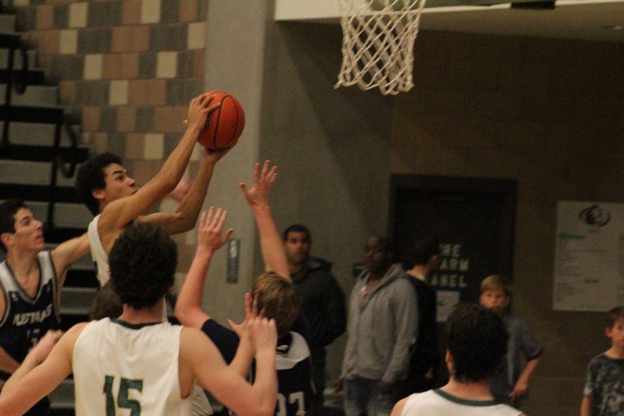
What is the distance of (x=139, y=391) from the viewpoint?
5.85m

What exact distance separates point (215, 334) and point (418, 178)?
8.98 meters

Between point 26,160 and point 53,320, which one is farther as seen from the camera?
point 26,160

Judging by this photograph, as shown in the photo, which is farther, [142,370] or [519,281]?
[519,281]

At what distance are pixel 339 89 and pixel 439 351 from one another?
209 cm

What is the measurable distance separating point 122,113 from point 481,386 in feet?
35.6

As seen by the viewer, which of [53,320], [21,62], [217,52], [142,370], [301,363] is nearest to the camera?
[142,370]

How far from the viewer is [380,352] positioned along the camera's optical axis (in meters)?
13.2

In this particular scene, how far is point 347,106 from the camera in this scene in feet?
50.4

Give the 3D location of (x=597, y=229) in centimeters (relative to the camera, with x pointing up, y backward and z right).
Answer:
(-16, -1610, 215)

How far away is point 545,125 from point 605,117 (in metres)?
0.48

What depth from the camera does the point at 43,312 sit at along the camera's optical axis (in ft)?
31.7

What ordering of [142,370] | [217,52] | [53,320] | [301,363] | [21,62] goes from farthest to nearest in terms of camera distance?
1. [21,62]
2. [217,52]
3. [53,320]
4. [301,363]
5. [142,370]

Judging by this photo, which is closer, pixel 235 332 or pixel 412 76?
pixel 235 332

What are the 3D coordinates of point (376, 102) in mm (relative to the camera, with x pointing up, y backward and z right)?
(770, -15561, 466)

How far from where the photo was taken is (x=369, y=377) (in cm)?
1320

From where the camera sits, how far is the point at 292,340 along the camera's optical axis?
7225 mm

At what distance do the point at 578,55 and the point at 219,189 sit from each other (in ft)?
9.99

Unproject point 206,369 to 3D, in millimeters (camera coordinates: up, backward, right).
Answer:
(-434, -5766, -284)

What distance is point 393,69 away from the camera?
1351 centimetres

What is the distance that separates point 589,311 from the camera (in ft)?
52.7

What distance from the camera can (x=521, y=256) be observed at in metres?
15.9

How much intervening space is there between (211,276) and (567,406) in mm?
3021
